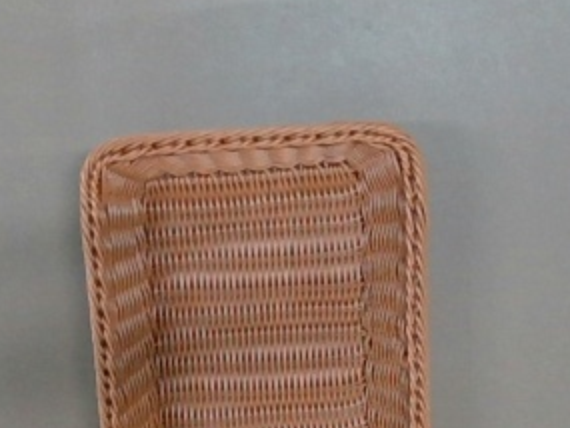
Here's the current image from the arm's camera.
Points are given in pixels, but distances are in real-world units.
<question>How much is the distance from point (437, 197) to point (307, 31)?</question>
<answer>16.4 centimeters.</answer>
<question>How much is the distance from point (231, 63) to point (401, 85)?</question>
<answer>13.2 centimeters.</answer>
<question>How much is the distance from point (151, 253) to point (255, 163)?</question>
<answer>11.0 centimeters.</answer>
<question>Camera-to-point (231, 63) range?</question>
<answer>59.7 centimeters.</answer>
<question>If I'm looking through this camera, how far away is point (489, 61)?</question>
<answer>60.2 centimeters.</answer>
